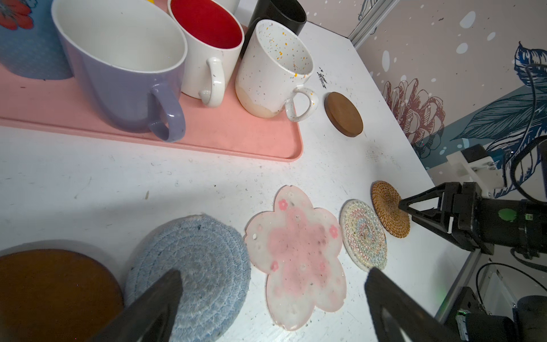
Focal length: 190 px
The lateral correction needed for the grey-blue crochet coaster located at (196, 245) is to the left.
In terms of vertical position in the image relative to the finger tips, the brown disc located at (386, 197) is further up.
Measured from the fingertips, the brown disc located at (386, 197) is 15 inches away.
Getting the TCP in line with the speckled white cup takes 0 inches right and 3 inches up.
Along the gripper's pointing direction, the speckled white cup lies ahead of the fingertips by 7 inches.
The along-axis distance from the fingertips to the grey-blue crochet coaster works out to 3 inches.
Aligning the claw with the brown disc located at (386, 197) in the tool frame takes 9 inches right and 5 inches down.
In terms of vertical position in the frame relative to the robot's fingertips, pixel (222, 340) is further down.
